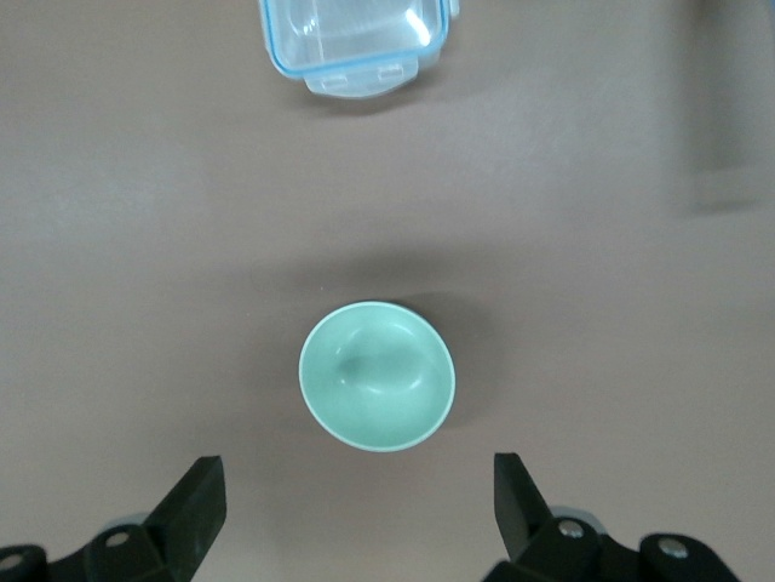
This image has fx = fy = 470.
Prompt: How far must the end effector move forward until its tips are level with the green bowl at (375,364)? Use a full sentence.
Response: The remaining forward travel before the fingers are even with the green bowl at (375,364) is 27.4 centimeters.

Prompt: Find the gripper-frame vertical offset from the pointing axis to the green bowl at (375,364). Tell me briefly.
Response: It's 3.9 centimeters down.

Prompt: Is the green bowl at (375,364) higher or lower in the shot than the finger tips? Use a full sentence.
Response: The green bowl at (375,364) is higher in the shot.

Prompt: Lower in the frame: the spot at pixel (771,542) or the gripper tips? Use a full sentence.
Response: The spot at pixel (771,542) is lower in the frame.

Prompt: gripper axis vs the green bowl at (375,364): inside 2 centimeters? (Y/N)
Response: N

